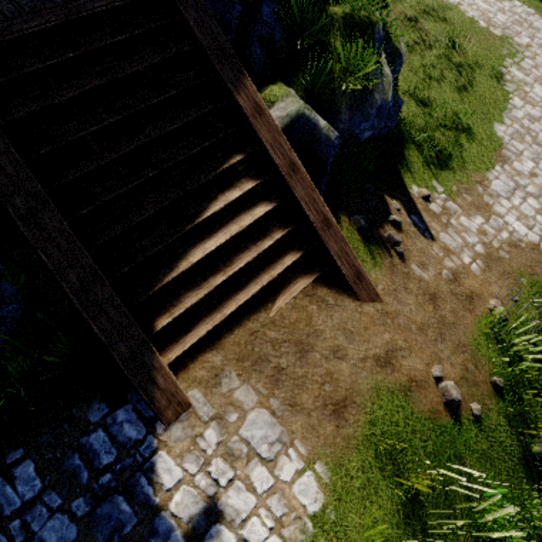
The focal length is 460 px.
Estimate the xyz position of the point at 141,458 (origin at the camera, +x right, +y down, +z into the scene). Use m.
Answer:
(-1.32, 1.90, 4.94)

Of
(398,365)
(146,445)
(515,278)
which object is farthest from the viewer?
(515,278)

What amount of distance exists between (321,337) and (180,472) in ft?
7.50

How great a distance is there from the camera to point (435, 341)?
6.89 m

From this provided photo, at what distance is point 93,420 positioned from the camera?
5037 millimetres

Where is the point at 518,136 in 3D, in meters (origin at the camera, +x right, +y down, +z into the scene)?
(6.59, -3.61, 11.67)

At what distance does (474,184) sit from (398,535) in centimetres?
796

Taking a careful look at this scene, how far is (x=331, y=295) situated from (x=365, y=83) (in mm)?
3514

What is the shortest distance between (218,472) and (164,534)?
72cm

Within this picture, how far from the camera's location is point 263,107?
237 inches

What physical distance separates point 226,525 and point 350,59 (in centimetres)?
671

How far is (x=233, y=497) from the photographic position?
4.92 m

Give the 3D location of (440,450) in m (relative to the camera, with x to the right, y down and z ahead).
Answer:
(2.18, 2.25, 6.04)

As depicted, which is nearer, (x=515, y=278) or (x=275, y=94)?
(x=275, y=94)

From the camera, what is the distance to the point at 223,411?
531 centimetres

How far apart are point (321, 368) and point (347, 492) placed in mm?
1363

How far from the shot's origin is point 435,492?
5788mm

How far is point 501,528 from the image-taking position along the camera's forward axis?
585 cm

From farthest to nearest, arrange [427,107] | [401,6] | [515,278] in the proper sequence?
[401,6] > [427,107] > [515,278]

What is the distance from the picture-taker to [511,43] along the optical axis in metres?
14.0

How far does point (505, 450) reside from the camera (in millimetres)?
6857

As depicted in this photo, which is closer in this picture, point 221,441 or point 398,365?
point 221,441

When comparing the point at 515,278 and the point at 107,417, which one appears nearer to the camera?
the point at 107,417
